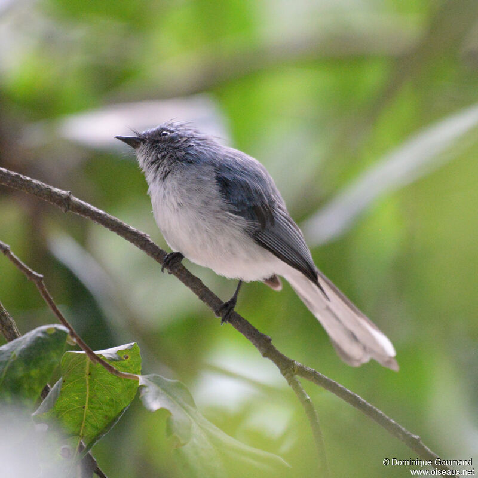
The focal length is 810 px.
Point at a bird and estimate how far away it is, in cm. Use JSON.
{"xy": [244, 230], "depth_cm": 32.2}
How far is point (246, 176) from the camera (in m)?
0.33
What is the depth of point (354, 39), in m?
0.44
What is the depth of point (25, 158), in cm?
38.4
